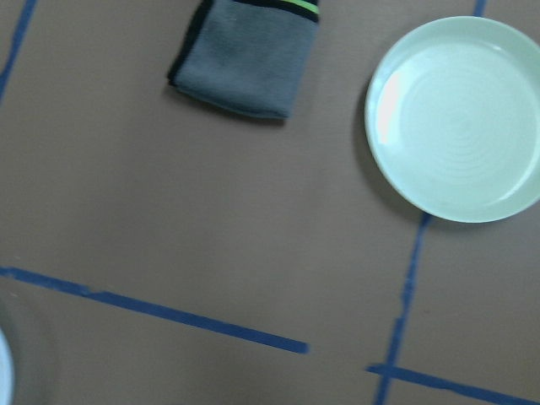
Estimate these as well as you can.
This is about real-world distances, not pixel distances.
* **d(point column 110, row 374, point column 211, row 341):** 8.3 centimeters
* **point column 62, row 136 depth (from camera):** 32.1 centimeters
* **point-to-point distance point column 244, row 177–point column 86, row 16:** 19.5 centimeters
* **point column 211, row 341 depth (from camera):** 31.2 centimeters
* **point column 29, row 392 camera depth:** 30.2 centimeters
* **dist point column 472, row 386 to point column 62, row 136:** 40.0 centimeters
